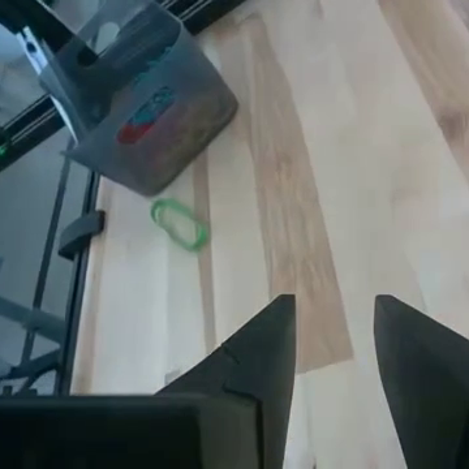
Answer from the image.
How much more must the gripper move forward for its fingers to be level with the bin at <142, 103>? ~23.6 centimeters.
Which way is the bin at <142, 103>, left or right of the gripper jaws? Left.
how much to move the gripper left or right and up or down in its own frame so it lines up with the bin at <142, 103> Left: 12.7 centimeters, then up: 3.9 centimeters.
